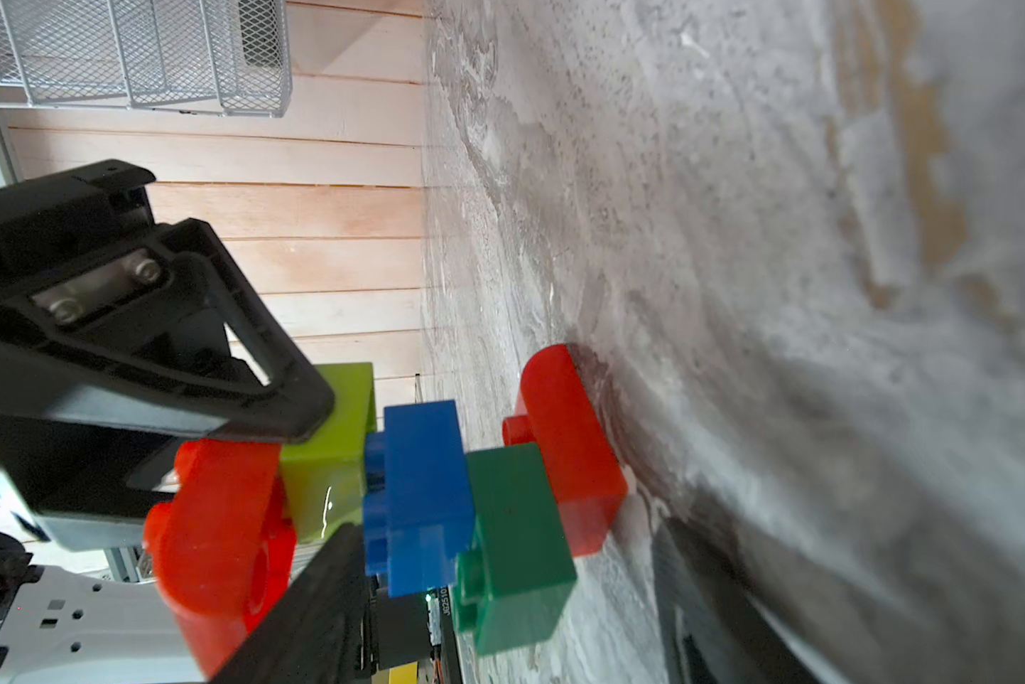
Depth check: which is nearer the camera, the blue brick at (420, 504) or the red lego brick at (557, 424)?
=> the blue brick
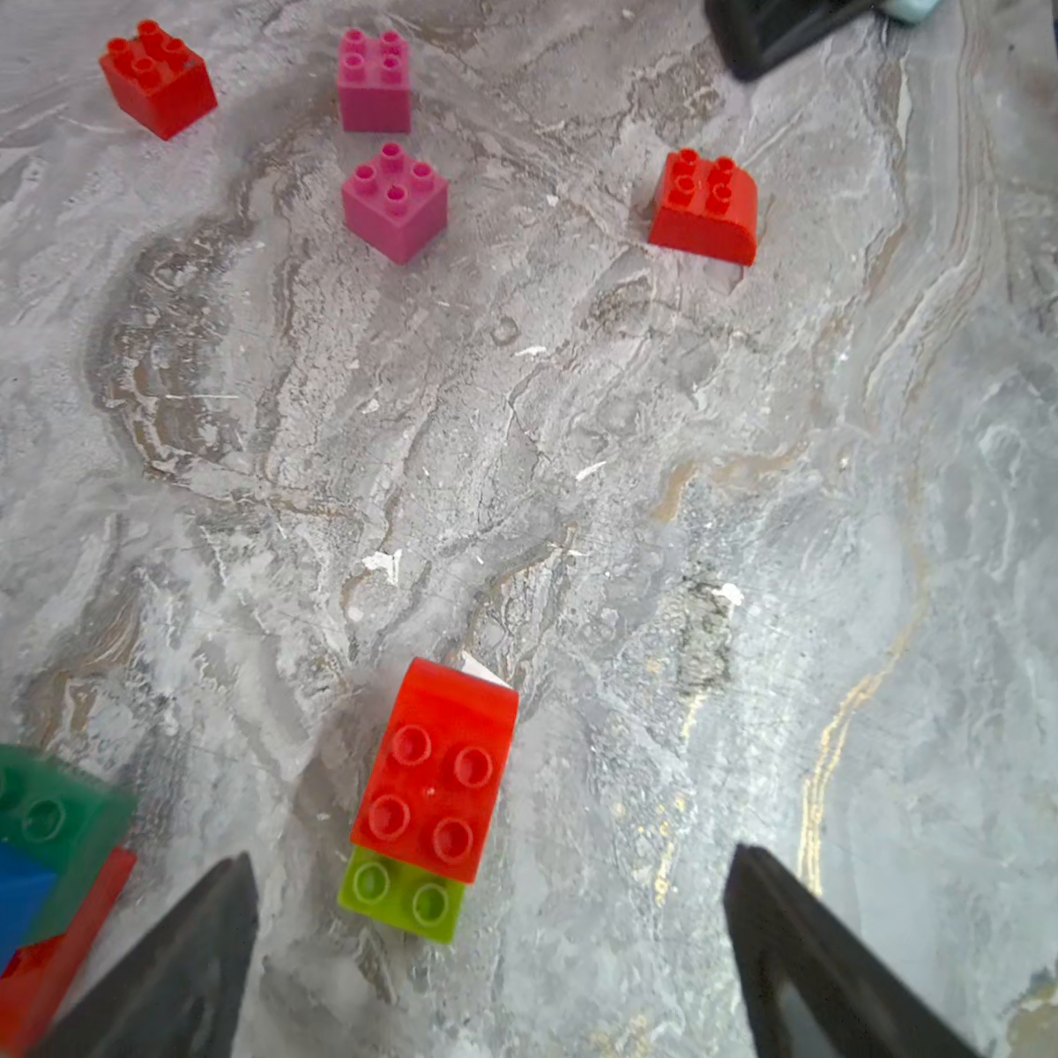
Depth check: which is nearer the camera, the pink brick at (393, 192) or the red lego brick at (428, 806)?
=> the red lego brick
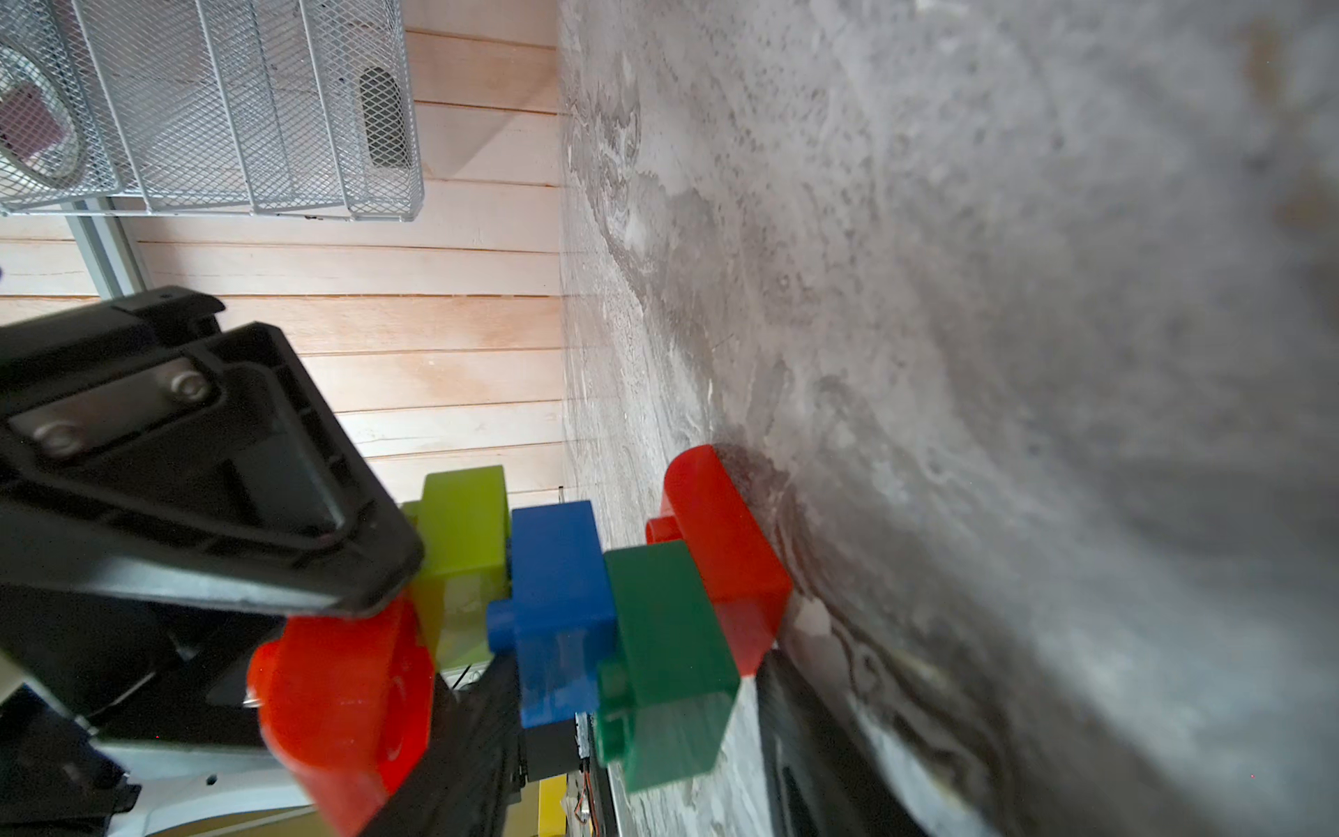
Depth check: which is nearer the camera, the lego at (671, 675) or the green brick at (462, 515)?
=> the lego
